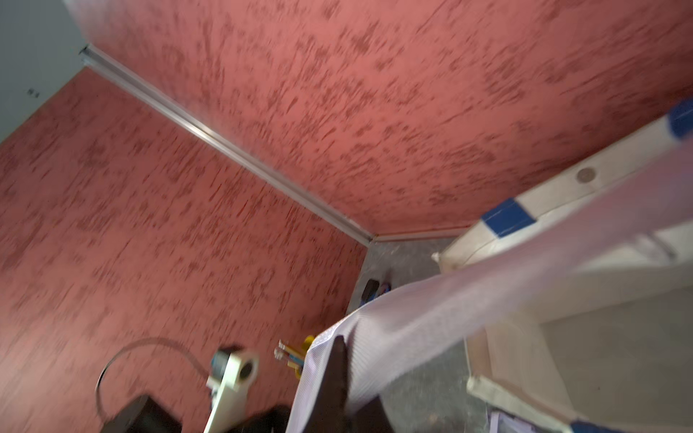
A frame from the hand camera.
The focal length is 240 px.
- Distance of the spot at [554, 202] relative to the spot at [288, 232] in cm? Answer in a sentence.
- They're about 70.3 cm apart.
- Estimate the true distance between the spot at [551, 205] and the spot at [550, 82]. Report lengths in cm. Tell me briefly.
- 12.8 cm or so.
- Would the spot at [408, 174] be more than 100 cm from the camera in this shot?
- no
- Depth reading at the spot at [550, 82] in cm? Answer in a sentence.
- The spot at [550, 82] sits about 26.3 cm away.
- So how much further back is the spot at [288, 232] than the spot at [554, 202], then in cm? Answer in a sentence.
- Depth difference is 57.9 cm.
- In this picture, how far from the camera is the spot at [551, 205] in cm? Tell me briefly.
- Looks like 24.4 cm.
- How far is the spot at [382, 44] from me, looking through this camera in cm? Tell me briefly.
- 29.9 cm from the camera.
